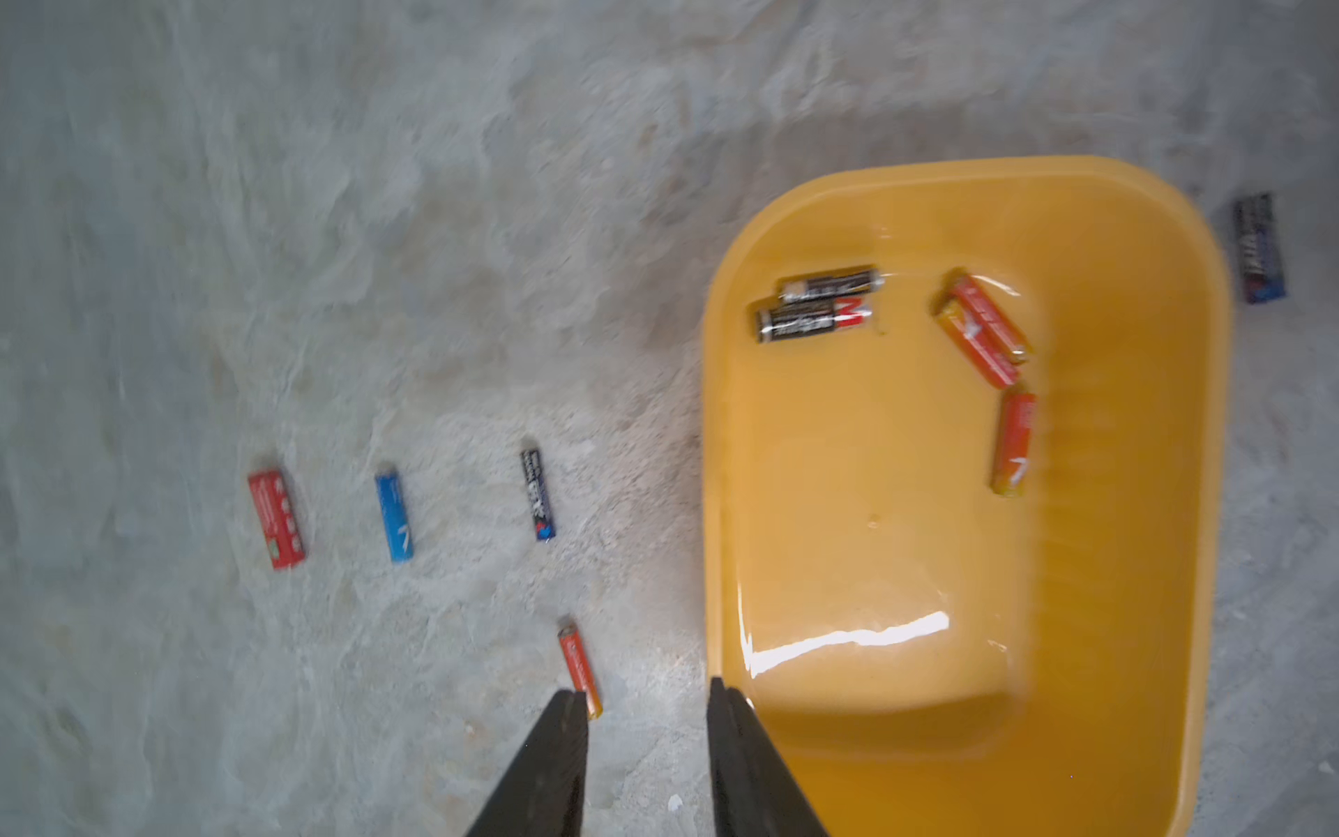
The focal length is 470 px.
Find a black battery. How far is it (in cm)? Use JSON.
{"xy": [825, 315], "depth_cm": 20.2}
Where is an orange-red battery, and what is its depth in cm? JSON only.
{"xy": [574, 652], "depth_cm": 22.8}
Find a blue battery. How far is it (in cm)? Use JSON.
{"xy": [388, 480], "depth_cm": 22.9}
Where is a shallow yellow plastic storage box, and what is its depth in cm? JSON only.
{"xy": [959, 643], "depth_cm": 21.9}
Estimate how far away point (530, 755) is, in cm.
7.2
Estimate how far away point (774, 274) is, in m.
0.208
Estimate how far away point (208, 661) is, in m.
0.254
